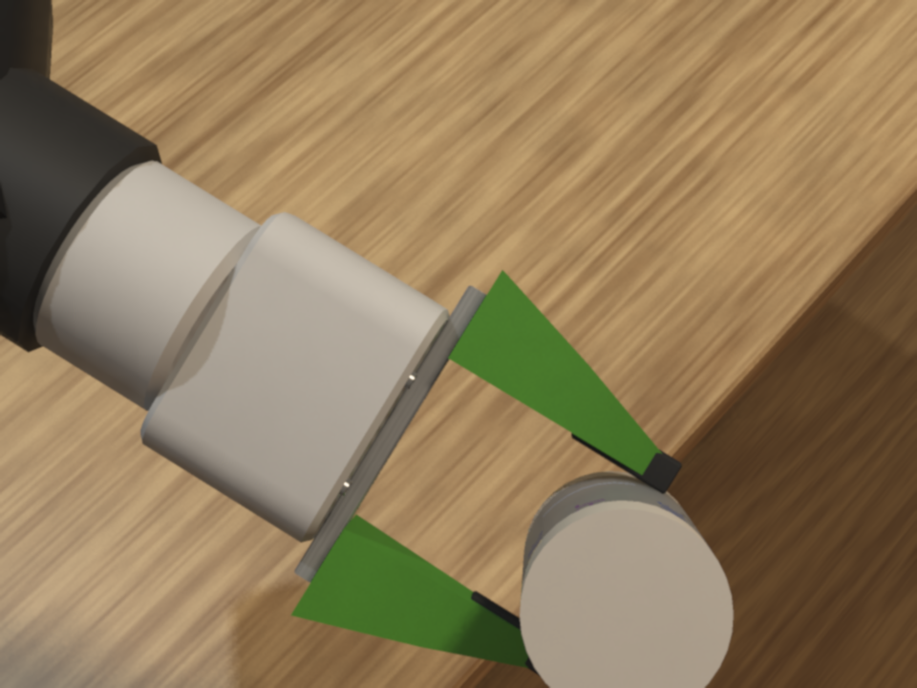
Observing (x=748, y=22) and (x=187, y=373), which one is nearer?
(x=187, y=373)

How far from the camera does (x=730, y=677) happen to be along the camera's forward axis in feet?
4.260

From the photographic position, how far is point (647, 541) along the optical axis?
1.178 feet

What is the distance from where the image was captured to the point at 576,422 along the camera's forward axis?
40.9 cm

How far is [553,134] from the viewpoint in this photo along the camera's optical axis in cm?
80.3

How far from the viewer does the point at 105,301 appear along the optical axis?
15.48 inches

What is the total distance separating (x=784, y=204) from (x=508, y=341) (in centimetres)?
41.0

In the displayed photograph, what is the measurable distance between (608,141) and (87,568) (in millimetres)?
347

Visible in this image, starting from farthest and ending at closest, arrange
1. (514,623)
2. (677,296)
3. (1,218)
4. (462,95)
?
(462,95), (677,296), (514,623), (1,218)

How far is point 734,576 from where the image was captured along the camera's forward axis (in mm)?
1345

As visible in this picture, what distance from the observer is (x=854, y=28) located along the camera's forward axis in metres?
0.837

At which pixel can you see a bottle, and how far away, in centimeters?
(621, 590), 36.0 centimeters

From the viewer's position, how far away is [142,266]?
39.3 centimetres

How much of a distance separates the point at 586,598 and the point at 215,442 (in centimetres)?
11.0

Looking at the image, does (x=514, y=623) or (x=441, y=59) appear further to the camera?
(x=441, y=59)

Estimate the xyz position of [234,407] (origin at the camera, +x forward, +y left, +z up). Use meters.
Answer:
(0.401, 0.060, -0.017)

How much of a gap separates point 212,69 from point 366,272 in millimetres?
460

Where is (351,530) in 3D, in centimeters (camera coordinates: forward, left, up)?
(41.1, 2.9, -5.1)
